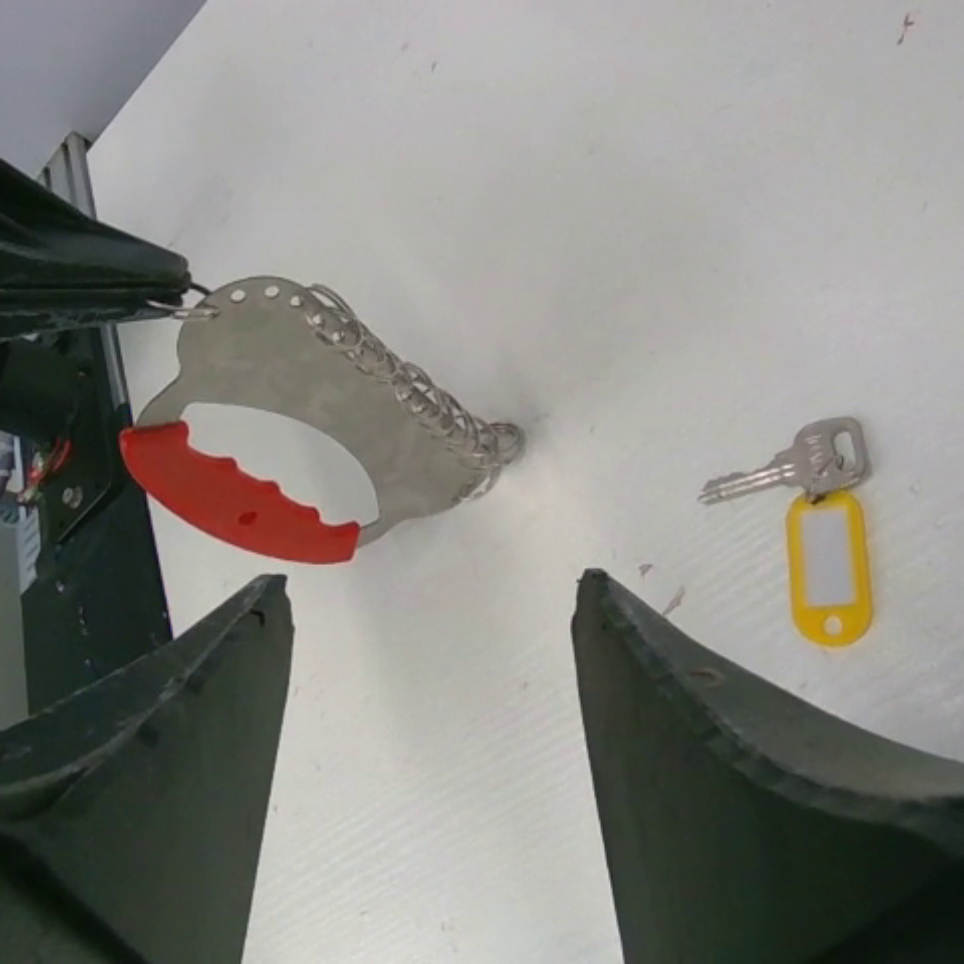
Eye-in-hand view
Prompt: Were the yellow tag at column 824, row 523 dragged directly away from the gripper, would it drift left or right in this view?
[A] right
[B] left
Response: A

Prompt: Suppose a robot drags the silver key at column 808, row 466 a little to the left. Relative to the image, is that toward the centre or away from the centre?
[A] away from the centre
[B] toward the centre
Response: B

